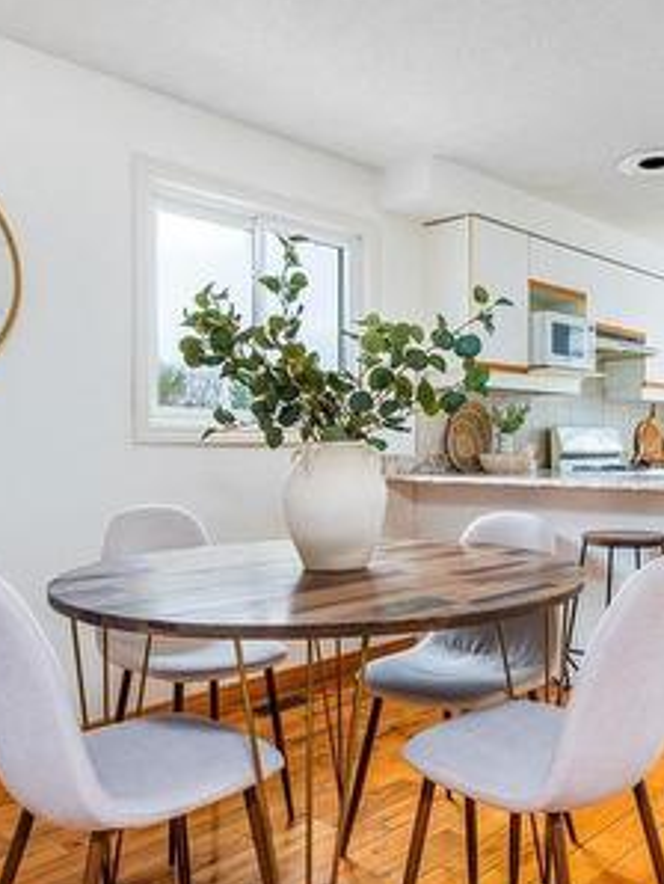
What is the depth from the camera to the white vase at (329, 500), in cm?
176.3
